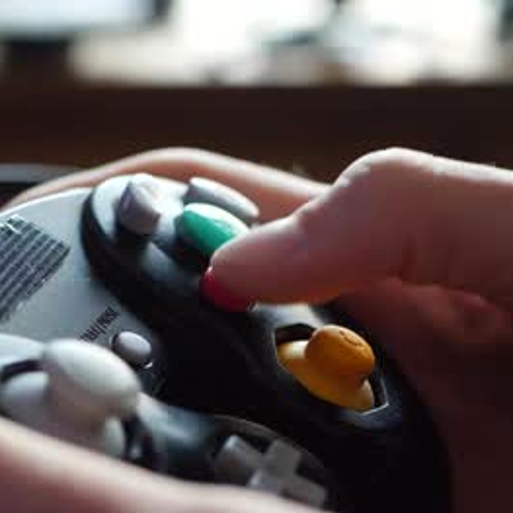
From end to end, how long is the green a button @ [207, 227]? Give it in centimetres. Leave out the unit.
1.5
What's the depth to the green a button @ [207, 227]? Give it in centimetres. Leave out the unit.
35.9
